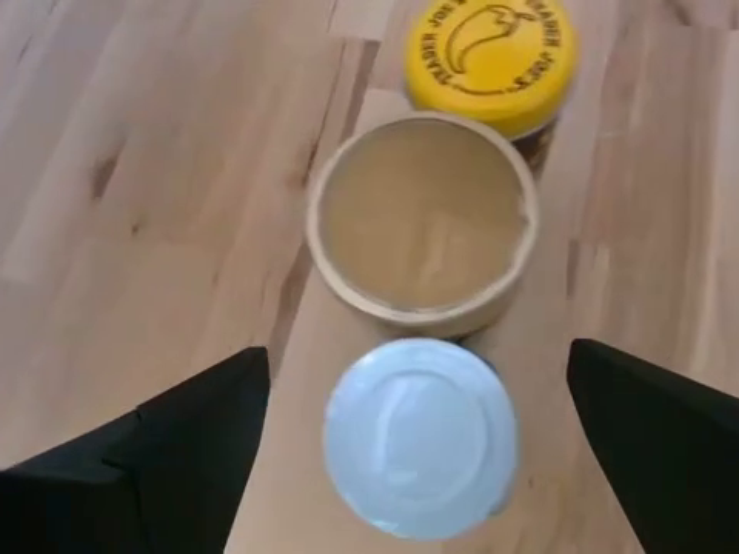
<question>What about the tan-lidded jar at (422, 202), within 4 inches of the jaw tips?
1) Yes
2) No</question>
<answer>1) Yes</answer>
<question>In end-effector terms, how much left/right and up/down until the tool tip points at the lid at (419, 413)?</question>
<answer>Right: 0.0 inches, down: 0.5 inches</answer>
